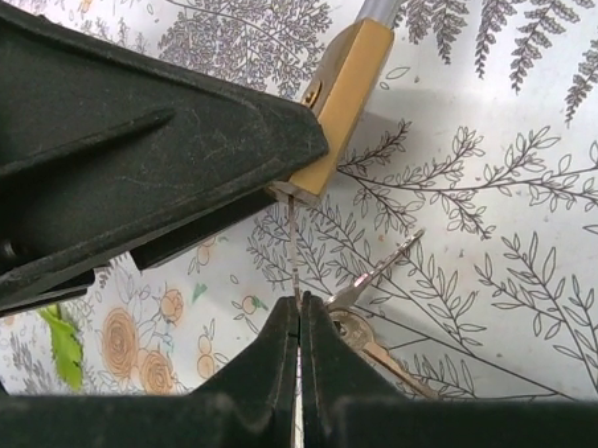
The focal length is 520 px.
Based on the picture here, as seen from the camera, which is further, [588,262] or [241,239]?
[241,239]

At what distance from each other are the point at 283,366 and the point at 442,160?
9.8cm

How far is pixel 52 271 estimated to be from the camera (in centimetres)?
10.6

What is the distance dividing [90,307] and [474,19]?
0.27m

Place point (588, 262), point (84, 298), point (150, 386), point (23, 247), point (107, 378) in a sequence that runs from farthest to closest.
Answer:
point (84, 298) > point (107, 378) > point (150, 386) > point (588, 262) > point (23, 247)

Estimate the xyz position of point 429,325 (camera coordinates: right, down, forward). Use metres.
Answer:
(0.042, 0.033, 0.164)

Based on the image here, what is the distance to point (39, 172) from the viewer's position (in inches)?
4.48

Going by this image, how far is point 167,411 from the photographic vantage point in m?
0.03

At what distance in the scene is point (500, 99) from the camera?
0.15m

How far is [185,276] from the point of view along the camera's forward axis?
0.832 feet

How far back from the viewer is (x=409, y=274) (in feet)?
0.56

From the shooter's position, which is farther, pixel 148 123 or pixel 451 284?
pixel 451 284

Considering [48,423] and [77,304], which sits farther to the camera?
[77,304]

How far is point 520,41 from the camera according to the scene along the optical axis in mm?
151

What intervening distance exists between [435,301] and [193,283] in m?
0.13

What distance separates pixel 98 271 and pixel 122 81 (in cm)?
22.0

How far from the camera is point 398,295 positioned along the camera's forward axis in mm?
173

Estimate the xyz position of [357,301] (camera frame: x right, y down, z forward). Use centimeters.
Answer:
(2.1, 2.8, 18.4)

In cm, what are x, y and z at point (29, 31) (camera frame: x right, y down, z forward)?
(-5.8, -4.2, 11.3)

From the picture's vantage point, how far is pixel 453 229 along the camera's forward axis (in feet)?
0.53

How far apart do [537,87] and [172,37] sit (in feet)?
0.64

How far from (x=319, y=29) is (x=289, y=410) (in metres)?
0.17

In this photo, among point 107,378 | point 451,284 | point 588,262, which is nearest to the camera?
point 588,262
